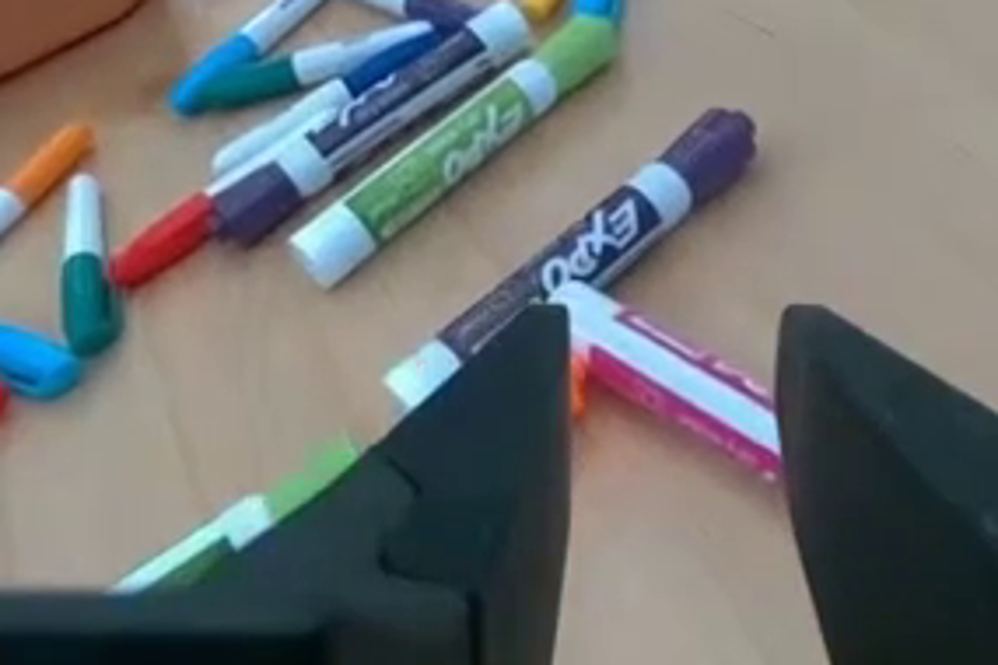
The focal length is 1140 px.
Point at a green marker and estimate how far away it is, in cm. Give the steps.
Position in the image: (449, 155)
Edges: (307, 266), (610, 23)
Apparent span = √((610 − 307)² + (266 − 23)²) = 388 px
Actual span ≈ 12.2 cm
Distance = focal length × actual span / apparent span = 1140 × 12.2 / 388 = 35.8 cm
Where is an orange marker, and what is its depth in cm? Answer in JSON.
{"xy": [50, 162], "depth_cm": 40.3}
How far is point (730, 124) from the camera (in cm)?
31.0
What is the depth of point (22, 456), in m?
0.31
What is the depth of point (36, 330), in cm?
34.6
